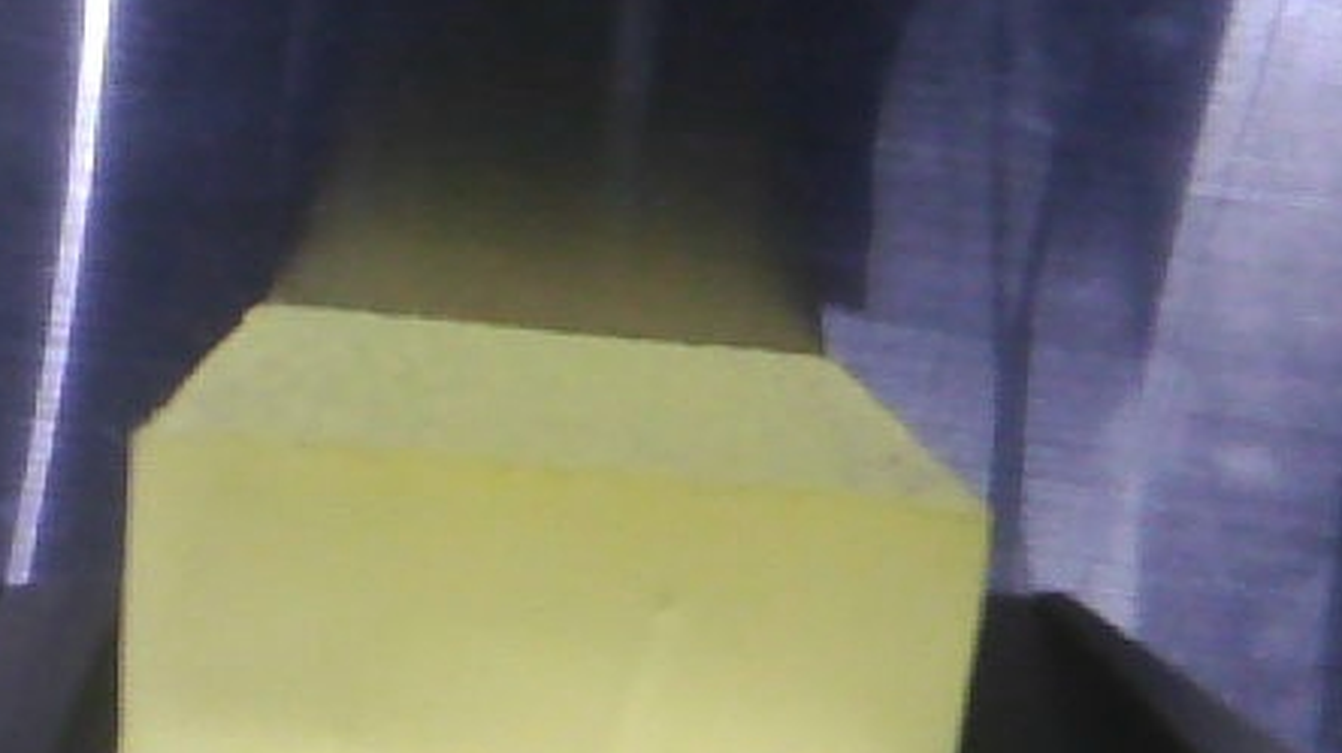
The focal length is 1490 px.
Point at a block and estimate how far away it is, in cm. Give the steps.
Pixel: (530, 684)
Edges: (123, 687), (959, 728)
Span in pixels = √((959 - 123)² + (728 - 687)²) = 837 px
Actual span ≈ 4.9 cm
Distance from the camera = focal length · actual span / span in pixels = 1490 · 4.9 / 837 = 8.7 cm
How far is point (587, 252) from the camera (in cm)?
14.6
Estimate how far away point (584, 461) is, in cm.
8.5
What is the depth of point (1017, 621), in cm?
10.0
